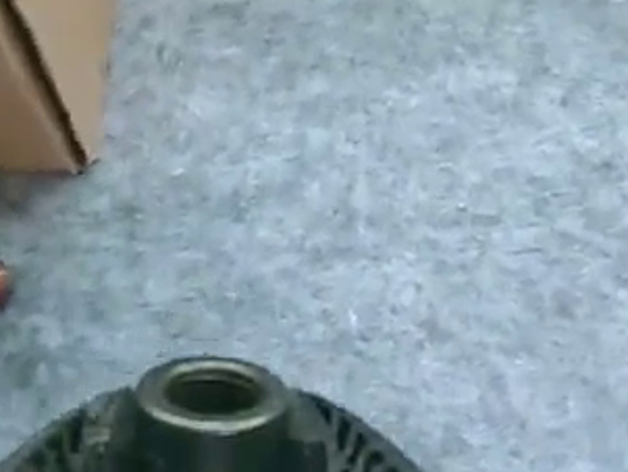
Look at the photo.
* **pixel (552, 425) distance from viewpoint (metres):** 0.18
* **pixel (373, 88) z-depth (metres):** 0.22
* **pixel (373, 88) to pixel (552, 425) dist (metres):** 0.08
